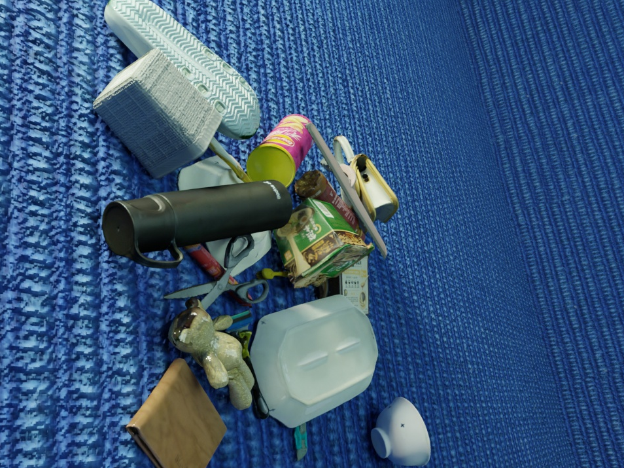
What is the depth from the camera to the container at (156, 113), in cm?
71.6
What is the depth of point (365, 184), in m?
1.097
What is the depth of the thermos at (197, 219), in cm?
71.7
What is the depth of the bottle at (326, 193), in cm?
108.1
